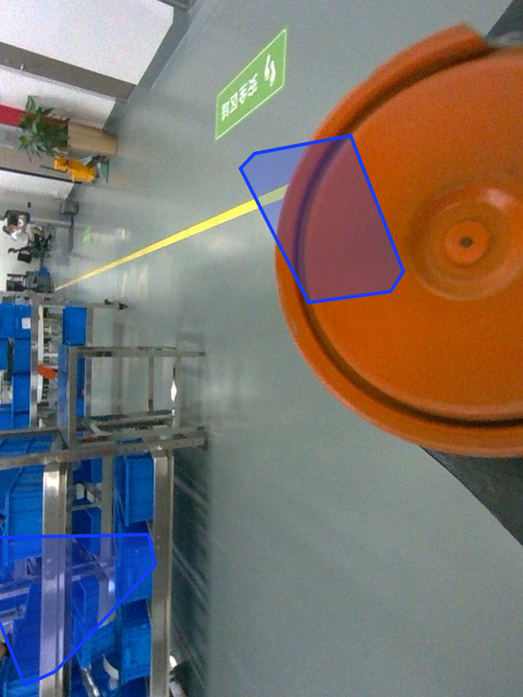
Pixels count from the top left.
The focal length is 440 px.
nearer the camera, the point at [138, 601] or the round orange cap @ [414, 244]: the round orange cap @ [414, 244]
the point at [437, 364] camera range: 0.07 m
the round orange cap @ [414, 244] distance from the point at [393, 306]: 0.01 m
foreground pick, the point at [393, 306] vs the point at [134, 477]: the point at [393, 306]
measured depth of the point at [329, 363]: 0.08 m
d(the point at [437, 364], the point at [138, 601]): 3.09 m
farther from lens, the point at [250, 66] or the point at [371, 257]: the point at [250, 66]
